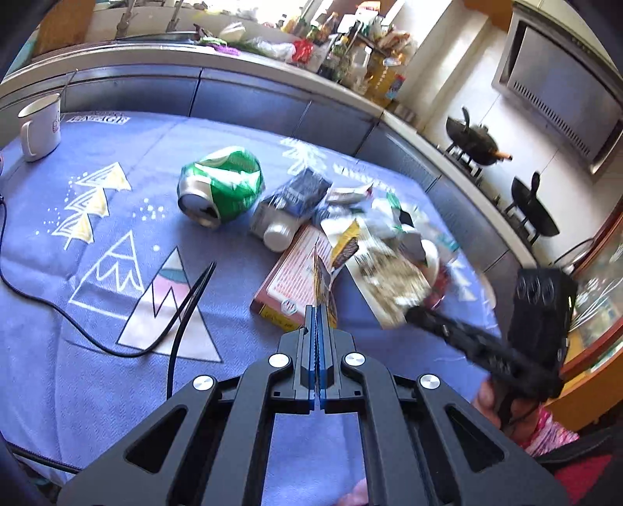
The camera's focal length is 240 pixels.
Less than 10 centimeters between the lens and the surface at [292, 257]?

No

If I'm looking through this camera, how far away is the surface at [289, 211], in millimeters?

About 237 millimeters from the camera.

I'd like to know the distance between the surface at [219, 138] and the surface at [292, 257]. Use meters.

About 0.286 meters.

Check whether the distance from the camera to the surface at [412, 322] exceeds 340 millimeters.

No

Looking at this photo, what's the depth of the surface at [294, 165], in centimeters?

Around 40.7 centimeters.

